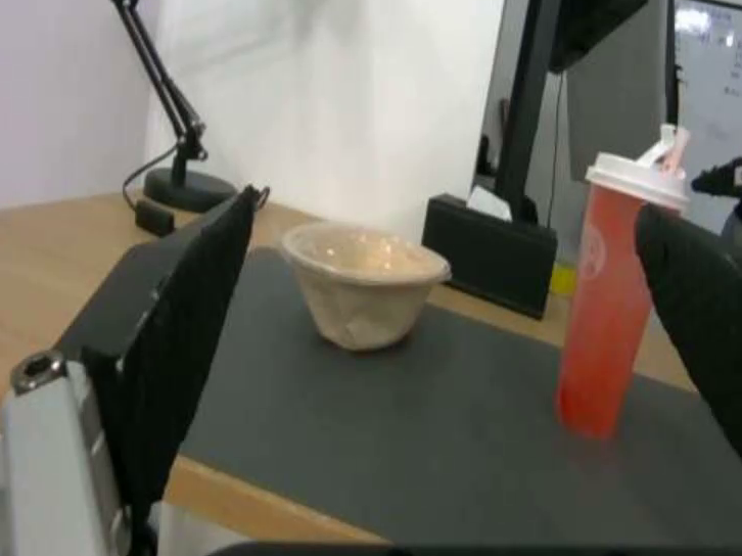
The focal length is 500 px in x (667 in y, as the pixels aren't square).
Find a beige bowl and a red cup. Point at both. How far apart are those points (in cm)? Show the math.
Beige bowl: at (365, 279), depth: about 42.9 cm
Red cup: at (610, 303), depth: about 42.8 cm
Difference across the image: about 21.3 cm
Depth difference = 42.9 - 42.8 = 0.1 cm
Total distance = sqrt(difference across the image^2 + depth difference^2) = sqrt(21.3^2 + 0.1^2) = 21.3 cm
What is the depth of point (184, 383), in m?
0.10
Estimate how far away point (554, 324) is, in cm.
74.0
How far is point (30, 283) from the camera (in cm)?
44.6
